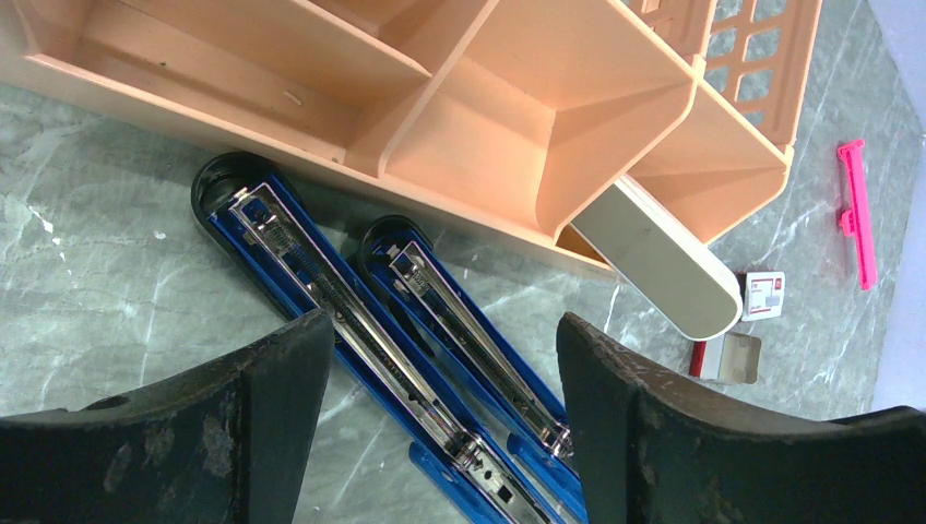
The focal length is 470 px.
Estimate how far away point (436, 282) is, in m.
0.189
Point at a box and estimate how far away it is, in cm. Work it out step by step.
Pixel: (763, 284)
Edges: (762, 272), (762, 318)
Apparent size = 318 - 272 = 46 px
Physical size: about 3.8 cm
Distance from the camera = focal length * physical size / apparent size = 470 * 3.8 / 46 = 38.8 cm
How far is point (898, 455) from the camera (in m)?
0.037
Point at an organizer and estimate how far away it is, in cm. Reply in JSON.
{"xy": [471, 109], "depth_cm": 18.0}
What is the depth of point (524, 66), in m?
0.172
